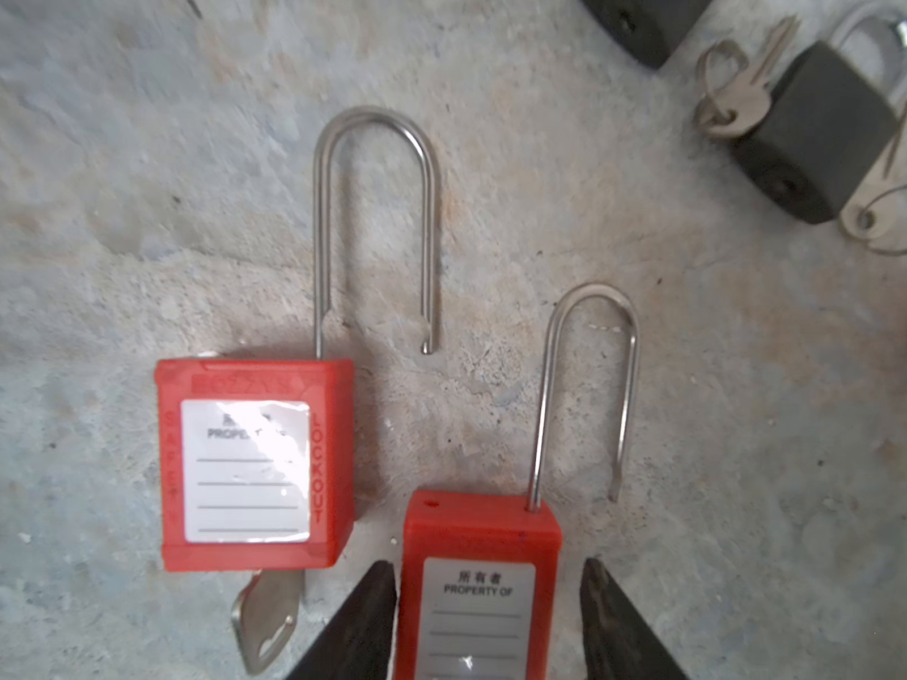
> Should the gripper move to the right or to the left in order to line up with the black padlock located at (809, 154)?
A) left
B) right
B)
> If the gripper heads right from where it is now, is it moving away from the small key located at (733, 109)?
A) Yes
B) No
B)
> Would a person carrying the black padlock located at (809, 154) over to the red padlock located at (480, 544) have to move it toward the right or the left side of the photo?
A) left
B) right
A)
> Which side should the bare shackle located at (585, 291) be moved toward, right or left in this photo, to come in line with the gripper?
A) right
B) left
B)
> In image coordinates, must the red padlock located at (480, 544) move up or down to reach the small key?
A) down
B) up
B)
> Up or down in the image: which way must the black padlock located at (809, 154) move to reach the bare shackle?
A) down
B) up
A)
